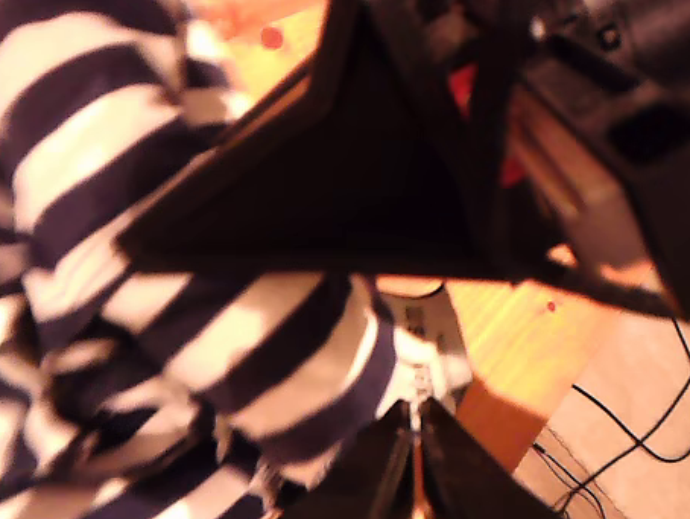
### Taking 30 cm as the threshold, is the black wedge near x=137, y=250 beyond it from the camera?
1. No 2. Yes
1

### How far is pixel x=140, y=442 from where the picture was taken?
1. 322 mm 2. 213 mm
2

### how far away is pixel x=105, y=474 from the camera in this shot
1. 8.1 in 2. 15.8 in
1

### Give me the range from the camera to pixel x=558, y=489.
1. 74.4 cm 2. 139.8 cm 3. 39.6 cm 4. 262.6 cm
2

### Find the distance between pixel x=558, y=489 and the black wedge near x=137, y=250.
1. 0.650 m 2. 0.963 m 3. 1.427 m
3

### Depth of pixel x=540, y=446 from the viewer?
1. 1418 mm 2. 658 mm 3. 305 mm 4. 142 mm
1

